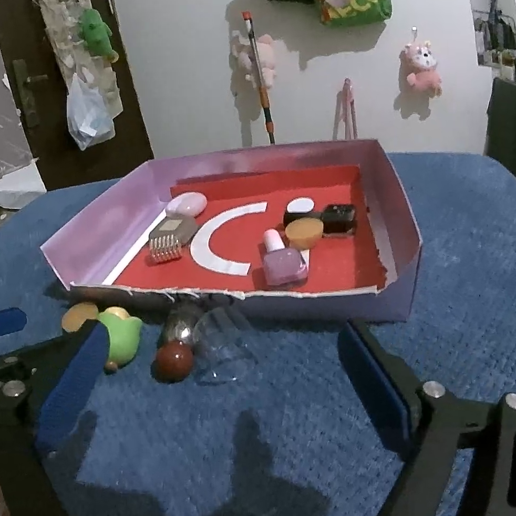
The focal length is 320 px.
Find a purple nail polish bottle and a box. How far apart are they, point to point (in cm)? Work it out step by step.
Purple nail polish bottle: pixel (283, 265), depth ≈ 26.0 cm
Box: pixel (105, 236), depth ≈ 36.9 cm
Difference across the image ≈ 19.2 cm
Depth difference = 36.9 - 26.0 = 10.9 cm
Total distance = √(difference across the image² + depth difference²) = √(19.2² + 10.9²) = 22.1 cm
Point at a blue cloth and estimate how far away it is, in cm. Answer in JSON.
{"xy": [274, 462], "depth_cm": 14.4}
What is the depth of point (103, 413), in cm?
19.1
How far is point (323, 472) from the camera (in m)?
0.13
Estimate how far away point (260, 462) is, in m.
0.14
